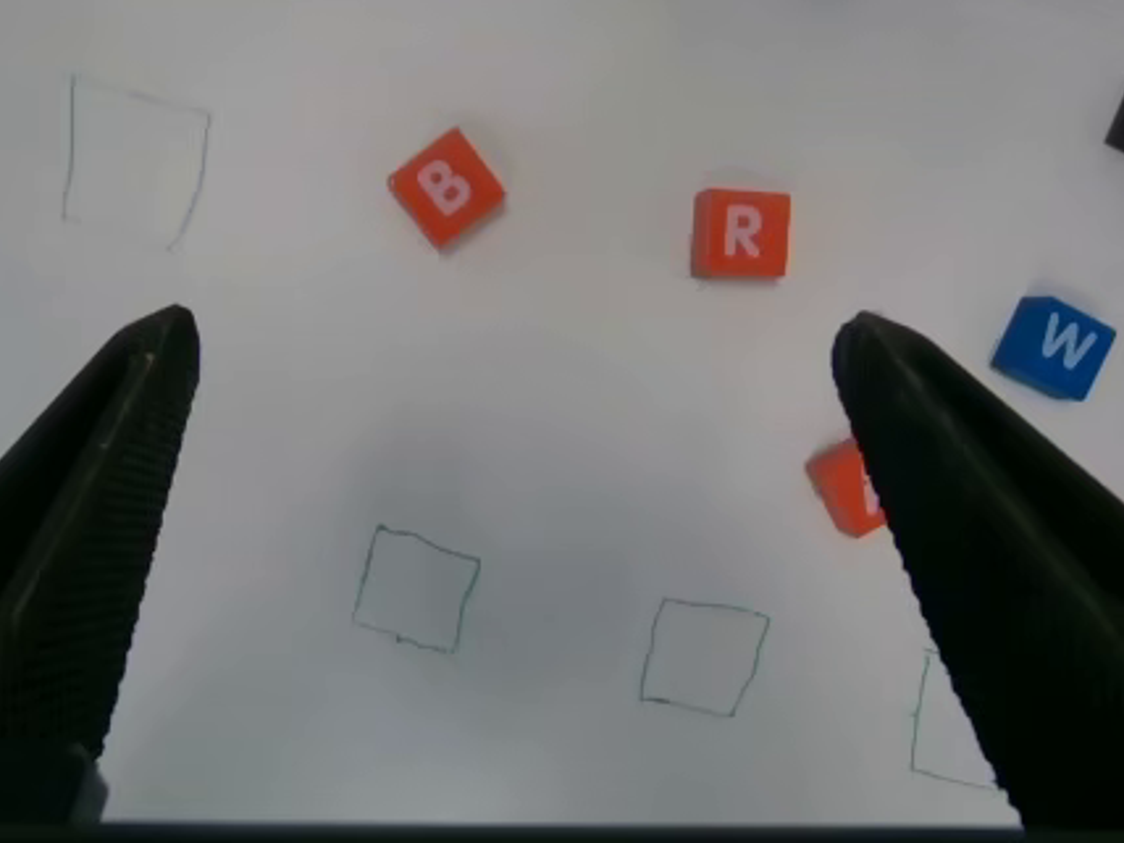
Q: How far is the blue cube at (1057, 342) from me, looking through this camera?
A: about 305mm
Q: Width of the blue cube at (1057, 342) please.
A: about 35mm
